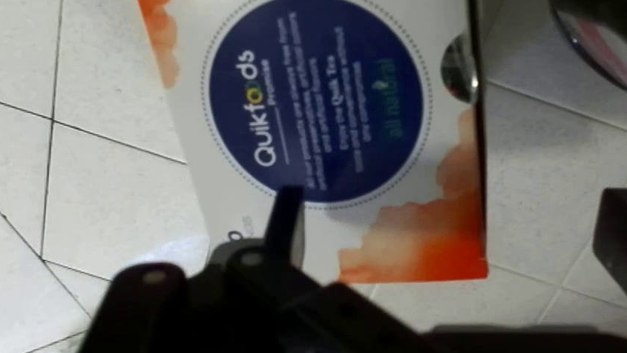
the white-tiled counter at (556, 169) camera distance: 30.4 centimetres
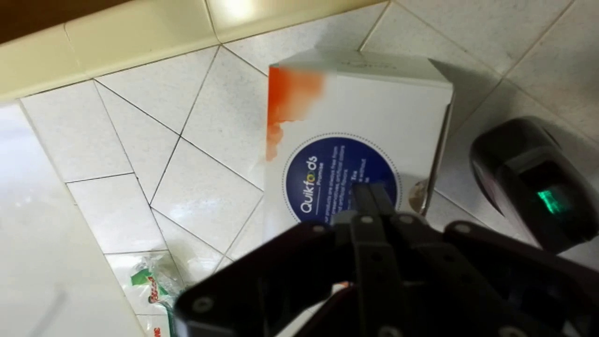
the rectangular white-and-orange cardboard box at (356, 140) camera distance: 18.4 centimetres
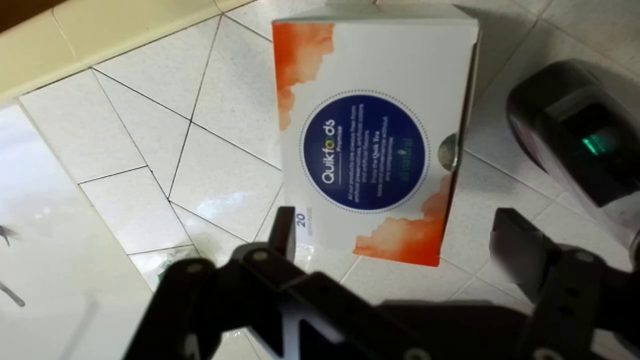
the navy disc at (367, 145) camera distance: 19.1 centimetres
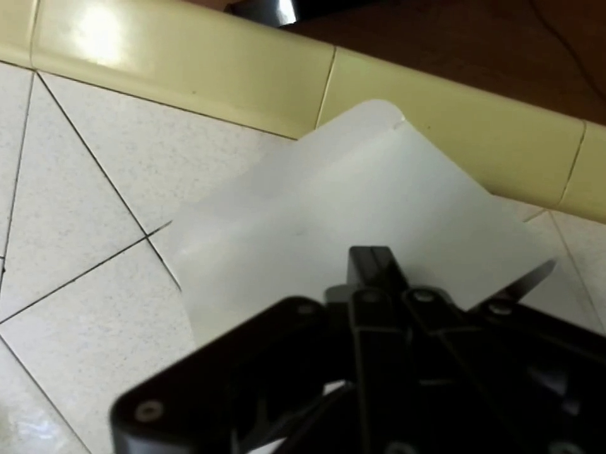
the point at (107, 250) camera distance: 26.9 centimetres
